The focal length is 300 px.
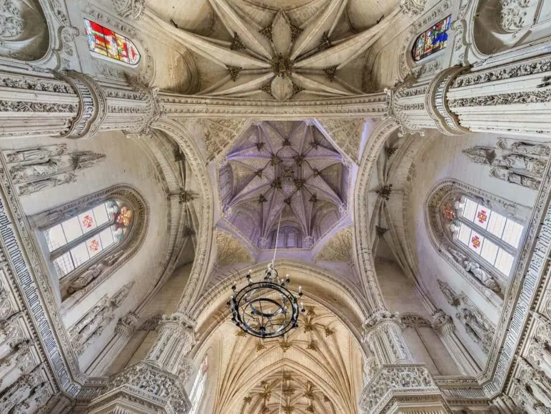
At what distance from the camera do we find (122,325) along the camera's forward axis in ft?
35.0

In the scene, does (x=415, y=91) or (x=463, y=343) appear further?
(x=463, y=343)

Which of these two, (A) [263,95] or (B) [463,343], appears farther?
(A) [263,95]

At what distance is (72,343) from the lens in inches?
339

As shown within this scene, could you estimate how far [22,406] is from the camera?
269 inches

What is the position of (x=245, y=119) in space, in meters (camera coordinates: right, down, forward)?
(-1.30, -3.79, 12.94)

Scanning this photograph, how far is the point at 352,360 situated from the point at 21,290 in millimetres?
14817

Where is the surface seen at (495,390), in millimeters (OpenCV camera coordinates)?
(5767, 4800, 7824)

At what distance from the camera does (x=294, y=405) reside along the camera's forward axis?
19.8m

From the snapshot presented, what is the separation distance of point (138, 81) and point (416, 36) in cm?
856

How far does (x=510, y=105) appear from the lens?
188 inches

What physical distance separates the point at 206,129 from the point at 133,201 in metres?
4.18

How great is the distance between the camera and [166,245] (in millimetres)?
13734

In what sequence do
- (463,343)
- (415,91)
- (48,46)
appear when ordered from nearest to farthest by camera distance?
(48,46) → (415,91) → (463,343)

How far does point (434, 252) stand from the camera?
38.0 ft

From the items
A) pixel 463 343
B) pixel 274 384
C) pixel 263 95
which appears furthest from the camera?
pixel 274 384

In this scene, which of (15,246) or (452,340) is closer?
(15,246)

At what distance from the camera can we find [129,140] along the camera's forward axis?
38.1 feet

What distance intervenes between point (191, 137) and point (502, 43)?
9662mm

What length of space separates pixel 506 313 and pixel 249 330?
667 cm

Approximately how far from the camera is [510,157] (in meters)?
7.95

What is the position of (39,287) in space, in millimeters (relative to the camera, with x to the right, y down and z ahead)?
(-6032, 2047, 7616)

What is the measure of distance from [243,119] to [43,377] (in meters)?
10.7
